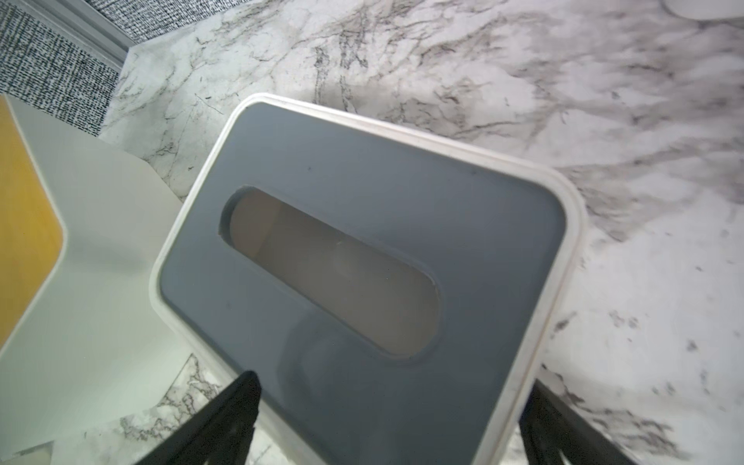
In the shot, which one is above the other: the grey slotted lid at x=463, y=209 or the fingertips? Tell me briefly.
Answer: The grey slotted lid at x=463, y=209 appears above the fingertips in the shot.
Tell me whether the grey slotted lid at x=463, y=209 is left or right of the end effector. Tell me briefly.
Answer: Hmm, right.
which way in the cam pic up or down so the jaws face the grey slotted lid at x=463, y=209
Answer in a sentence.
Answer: Move the hand up.
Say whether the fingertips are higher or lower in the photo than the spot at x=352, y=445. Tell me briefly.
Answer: In the photo, the fingertips appear higher than the spot at x=352, y=445.
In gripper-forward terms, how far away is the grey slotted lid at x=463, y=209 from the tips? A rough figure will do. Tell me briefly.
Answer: 19 mm ahead.
